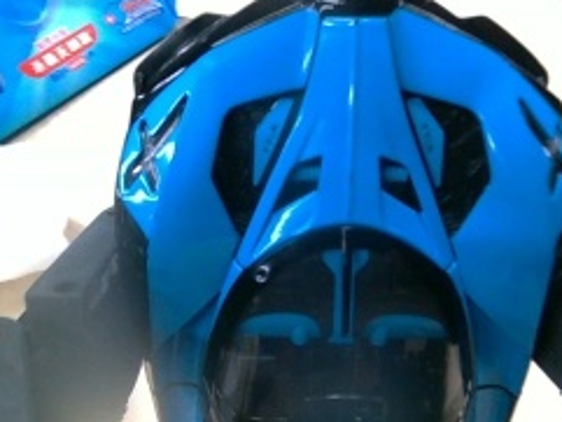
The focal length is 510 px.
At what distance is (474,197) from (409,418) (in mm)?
33

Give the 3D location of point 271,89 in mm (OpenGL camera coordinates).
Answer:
(-1, 14, -60)

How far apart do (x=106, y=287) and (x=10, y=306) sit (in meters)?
0.195

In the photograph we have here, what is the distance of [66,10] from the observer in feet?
1.133

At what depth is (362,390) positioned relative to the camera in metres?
0.070

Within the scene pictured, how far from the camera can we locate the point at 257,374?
0.230 ft

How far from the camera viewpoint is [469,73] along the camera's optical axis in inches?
2.39

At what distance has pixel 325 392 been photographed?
0.230 ft

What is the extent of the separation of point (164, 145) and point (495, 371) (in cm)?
5.6

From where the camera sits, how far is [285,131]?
0.200ft

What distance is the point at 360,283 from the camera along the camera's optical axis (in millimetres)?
65

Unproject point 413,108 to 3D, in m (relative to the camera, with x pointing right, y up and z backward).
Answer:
(0.016, 0.012, -0.061)

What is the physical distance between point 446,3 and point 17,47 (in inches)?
11.17

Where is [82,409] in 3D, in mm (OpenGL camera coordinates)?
(-27, -27, -70)

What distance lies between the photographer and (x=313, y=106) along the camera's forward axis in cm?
6.0

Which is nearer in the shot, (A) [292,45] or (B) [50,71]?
(A) [292,45]

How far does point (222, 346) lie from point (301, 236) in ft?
0.065

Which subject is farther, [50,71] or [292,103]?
[50,71]

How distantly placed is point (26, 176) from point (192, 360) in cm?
18.4

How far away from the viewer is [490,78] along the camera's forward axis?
2.40 inches

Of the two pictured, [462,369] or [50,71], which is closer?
[462,369]
